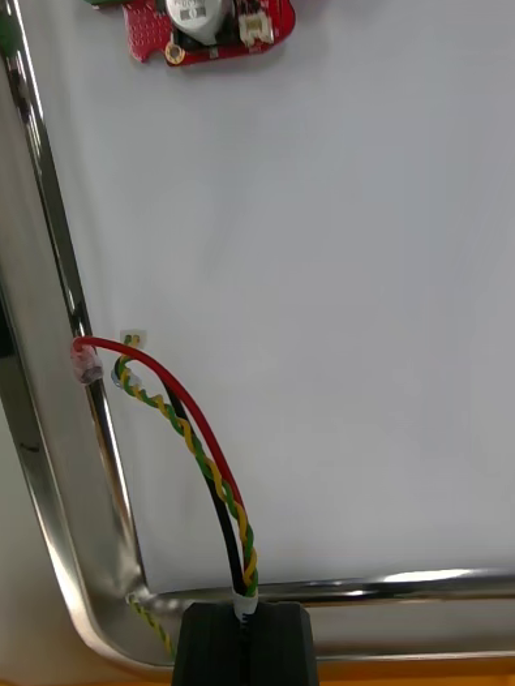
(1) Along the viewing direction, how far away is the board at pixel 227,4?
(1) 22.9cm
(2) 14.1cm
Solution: (2) 14.1cm
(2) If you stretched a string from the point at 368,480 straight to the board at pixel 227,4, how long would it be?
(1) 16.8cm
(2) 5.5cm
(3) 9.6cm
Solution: (1) 16.8cm
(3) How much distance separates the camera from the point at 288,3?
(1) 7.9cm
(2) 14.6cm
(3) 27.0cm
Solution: (2) 14.6cm
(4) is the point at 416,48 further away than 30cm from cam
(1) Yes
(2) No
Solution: (2) No
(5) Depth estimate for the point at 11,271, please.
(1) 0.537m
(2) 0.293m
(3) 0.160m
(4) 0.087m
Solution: (3) 0.160m
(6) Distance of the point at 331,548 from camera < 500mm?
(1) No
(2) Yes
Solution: (2) Yes
